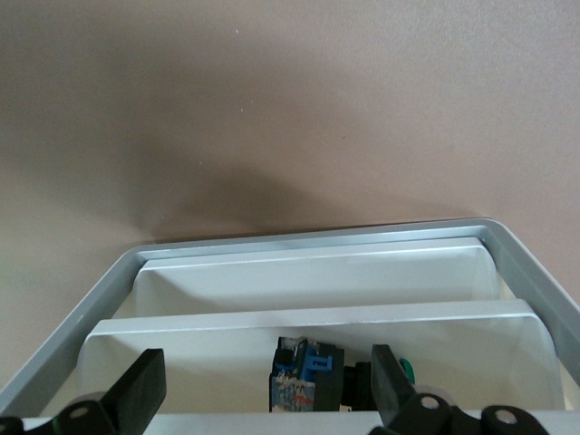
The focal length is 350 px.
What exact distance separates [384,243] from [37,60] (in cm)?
25.8

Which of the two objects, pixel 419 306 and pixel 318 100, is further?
pixel 318 100

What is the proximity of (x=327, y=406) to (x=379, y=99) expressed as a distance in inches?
6.97

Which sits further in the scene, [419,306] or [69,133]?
[69,133]

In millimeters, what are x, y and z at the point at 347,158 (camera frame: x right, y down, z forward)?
(37, -42, 235)

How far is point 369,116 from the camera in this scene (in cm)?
22.0

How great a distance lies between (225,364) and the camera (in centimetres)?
21.3

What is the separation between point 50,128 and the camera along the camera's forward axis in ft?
0.813

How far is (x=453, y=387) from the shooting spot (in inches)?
7.86

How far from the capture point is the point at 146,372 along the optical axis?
0.428 feet

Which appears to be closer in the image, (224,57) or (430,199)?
(224,57)

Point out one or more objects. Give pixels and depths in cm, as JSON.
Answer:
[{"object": "drawer", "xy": [317, 313], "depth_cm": 19.8}]

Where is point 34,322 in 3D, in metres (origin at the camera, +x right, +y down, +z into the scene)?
(-0.267, 0.104, 0.361)

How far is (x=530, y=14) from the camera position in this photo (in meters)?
0.184

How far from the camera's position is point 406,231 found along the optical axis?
0.787 feet

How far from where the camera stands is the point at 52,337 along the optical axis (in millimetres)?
204

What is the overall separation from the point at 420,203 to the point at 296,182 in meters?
0.088

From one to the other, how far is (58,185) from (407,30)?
0.270 m
